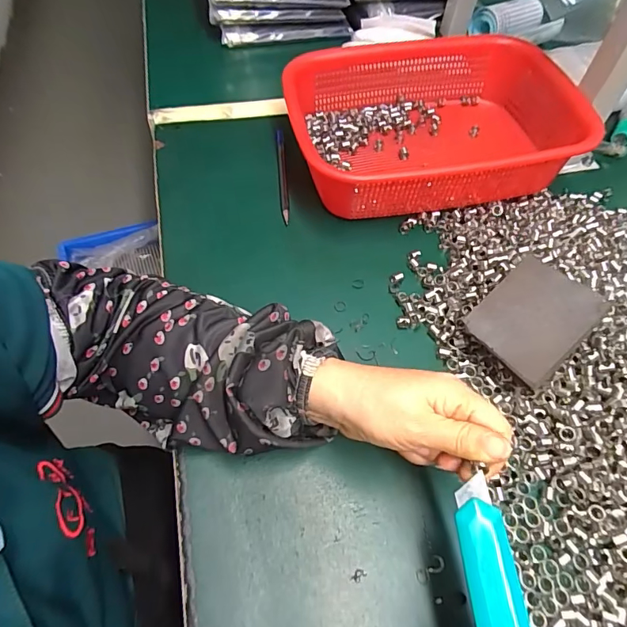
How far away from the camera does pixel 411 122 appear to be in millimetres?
515

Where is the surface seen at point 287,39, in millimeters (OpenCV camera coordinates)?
(-38, -401, 652)

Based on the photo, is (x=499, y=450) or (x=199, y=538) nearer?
(x=499, y=450)

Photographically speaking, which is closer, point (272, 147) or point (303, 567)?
point (303, 567)

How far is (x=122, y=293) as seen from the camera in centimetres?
30.3

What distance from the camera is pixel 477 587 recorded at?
0.225 metres

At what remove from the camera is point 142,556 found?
1.310 ft

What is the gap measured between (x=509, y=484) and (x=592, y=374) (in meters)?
0.106

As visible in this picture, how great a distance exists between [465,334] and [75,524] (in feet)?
0.995

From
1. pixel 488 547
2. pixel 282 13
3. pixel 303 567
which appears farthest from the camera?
pixel 282 13

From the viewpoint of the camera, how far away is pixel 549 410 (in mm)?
335

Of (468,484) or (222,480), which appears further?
(222,480)

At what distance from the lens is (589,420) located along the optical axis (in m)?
0.315

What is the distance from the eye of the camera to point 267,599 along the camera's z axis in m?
0.270

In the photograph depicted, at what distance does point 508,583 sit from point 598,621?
0.100m

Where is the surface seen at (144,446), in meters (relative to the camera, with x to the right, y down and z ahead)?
(-0.206, 0.162, 0.544)

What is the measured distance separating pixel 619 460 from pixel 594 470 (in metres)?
0.018

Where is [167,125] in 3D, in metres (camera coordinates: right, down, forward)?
(-0.170, -0.219, 0.520)

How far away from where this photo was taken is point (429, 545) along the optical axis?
0.293 m

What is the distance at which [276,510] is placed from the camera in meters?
0.298

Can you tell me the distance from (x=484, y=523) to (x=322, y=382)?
0.376 ft

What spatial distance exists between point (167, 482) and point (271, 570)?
10.18 inches

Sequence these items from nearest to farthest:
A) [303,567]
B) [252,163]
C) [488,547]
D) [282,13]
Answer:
[488,547] < [303,567] < [252,163] < [282,13]
